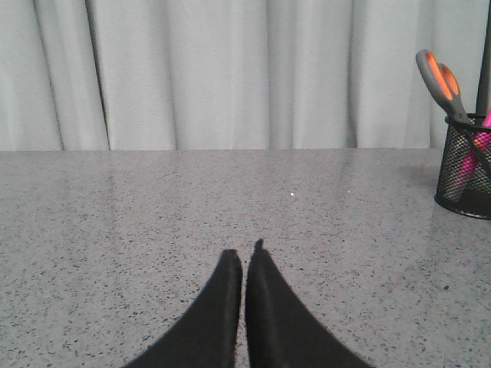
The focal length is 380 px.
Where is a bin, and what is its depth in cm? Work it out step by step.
Position in the image: (465, 165)
Endpoints: (462, 122), (462, 213)
Span in the image = 213 - 122 = 91 px
True span ~ 9.7 cm
Distance from the camera = focal length * true span / span in the image = 380 * 9.7 / 91 = 40.5 cm
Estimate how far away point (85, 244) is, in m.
0.336
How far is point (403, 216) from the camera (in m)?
0.399
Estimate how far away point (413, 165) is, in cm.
57.0
